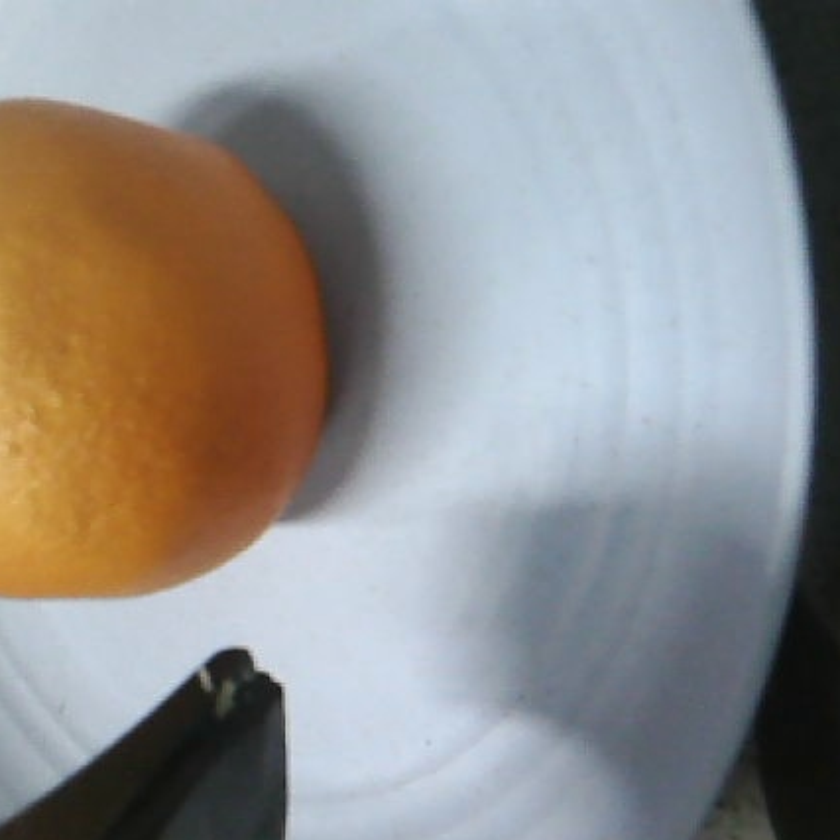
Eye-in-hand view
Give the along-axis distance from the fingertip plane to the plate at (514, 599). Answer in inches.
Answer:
1.4
